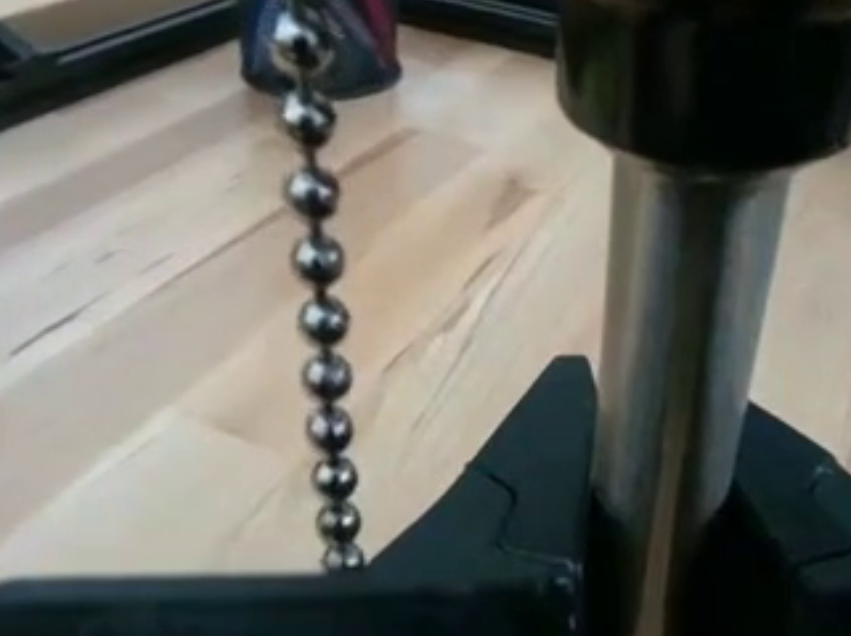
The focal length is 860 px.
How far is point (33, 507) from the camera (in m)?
0.215
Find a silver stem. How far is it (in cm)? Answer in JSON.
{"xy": [695, 226], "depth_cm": 6.1}
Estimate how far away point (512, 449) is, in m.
0.078
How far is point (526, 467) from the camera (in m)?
0.074
